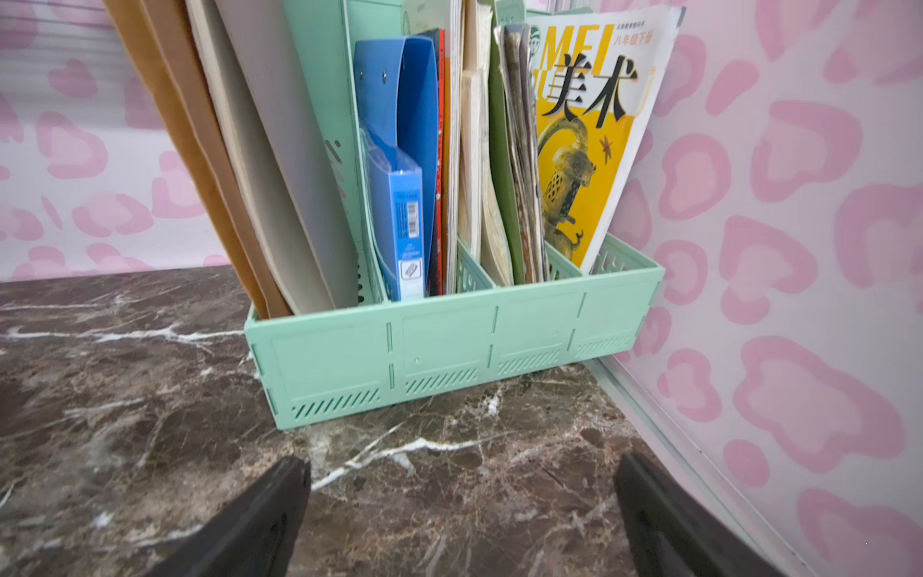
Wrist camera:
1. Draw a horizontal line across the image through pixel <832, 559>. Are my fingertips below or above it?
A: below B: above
B
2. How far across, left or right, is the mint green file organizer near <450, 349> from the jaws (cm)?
Left 0.7 centimetres
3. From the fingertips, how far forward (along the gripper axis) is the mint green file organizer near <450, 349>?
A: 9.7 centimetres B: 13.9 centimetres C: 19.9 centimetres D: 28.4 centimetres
B
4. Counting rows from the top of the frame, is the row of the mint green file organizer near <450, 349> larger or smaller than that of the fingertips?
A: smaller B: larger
A
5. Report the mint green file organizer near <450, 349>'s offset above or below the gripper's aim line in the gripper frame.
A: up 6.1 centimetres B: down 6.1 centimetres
B
